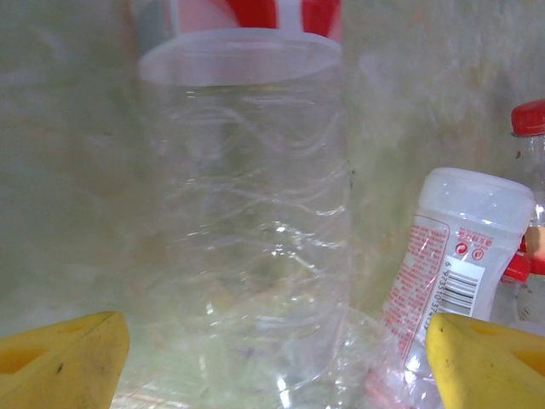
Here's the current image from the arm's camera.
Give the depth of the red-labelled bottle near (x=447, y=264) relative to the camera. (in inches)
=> From where the picture was taken, the red-labelled bottle near (x=447, y=264) is about 6.7 in away.
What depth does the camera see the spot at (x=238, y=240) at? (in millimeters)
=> The spot at (x=238, y=240) is at a depth of 157 mm.
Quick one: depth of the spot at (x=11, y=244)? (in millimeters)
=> The range from the camera to the spot at (x=11, y=244) is 112 mm.
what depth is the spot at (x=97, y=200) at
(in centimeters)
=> The depth of the spot at (x=97, y=200) is 12.4 cm.
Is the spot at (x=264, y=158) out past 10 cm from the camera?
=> yep
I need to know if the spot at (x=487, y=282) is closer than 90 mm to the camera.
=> nope
